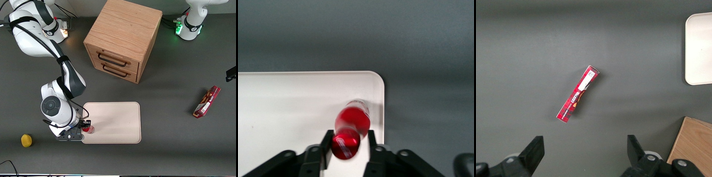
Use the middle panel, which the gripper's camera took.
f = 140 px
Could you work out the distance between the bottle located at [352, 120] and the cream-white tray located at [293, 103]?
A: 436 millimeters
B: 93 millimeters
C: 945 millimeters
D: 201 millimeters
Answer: D
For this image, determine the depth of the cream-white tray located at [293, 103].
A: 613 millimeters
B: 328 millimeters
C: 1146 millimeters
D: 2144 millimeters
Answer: B
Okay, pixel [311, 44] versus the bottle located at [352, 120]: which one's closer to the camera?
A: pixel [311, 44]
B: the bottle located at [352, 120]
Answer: B
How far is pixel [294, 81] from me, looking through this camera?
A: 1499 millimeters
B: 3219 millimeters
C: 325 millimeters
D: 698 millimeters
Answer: C
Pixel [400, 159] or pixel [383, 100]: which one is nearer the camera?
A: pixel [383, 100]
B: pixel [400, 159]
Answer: B
